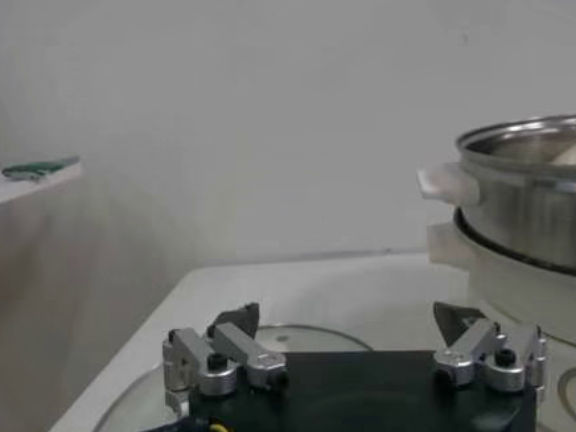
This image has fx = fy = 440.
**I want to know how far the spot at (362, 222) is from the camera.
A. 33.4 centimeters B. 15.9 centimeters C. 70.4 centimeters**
C

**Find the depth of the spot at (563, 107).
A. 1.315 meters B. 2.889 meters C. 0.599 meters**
C

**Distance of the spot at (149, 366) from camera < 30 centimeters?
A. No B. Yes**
A

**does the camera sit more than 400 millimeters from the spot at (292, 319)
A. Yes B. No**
A

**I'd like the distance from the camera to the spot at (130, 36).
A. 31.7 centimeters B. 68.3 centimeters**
B

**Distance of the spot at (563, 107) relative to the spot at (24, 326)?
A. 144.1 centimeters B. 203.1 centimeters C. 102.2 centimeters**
C

